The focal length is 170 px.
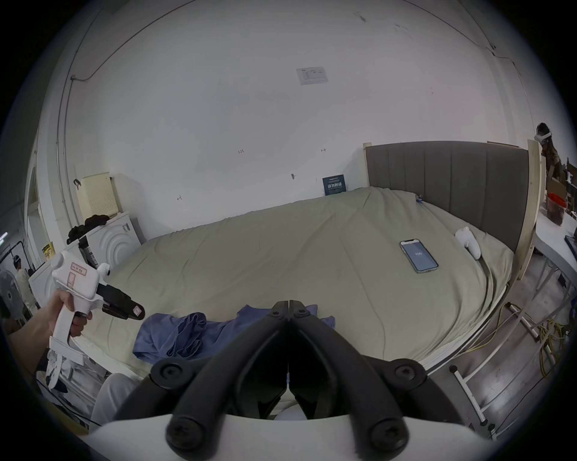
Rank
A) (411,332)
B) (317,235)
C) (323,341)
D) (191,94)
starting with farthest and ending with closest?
(191,94), (317,235), (411,332), (323,341)

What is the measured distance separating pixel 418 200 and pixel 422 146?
0.249 meters

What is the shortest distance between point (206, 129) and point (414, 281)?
4.971ft

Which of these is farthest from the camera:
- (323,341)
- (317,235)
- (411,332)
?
(317,235)

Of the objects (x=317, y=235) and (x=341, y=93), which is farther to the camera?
(x=341, y=93)

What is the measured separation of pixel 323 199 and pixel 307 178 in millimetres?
256

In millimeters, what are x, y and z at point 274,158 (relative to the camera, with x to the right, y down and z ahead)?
(-106, -544, 1205)

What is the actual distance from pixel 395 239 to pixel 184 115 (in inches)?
63.93

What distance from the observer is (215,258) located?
0.645 m

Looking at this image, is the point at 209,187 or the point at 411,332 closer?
the point at 411,332

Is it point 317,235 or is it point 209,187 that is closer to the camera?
point 317,235

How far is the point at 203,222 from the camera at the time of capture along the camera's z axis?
1.355m

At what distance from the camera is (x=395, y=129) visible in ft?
3.648

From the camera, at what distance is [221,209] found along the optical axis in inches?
52.24

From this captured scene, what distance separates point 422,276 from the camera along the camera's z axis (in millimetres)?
324

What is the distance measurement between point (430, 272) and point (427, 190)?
46.5 centimetres

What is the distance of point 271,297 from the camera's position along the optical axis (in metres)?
0.399

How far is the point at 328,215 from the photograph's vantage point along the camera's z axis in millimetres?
786

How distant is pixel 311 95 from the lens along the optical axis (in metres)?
1.024

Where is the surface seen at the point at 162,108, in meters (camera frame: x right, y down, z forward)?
(-1.098, -1.061, 0.948)

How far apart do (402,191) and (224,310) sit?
0.938 metres

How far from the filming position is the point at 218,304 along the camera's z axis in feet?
1.319

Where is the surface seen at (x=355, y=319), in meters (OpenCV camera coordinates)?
(0.130, 0.173, 0.289)
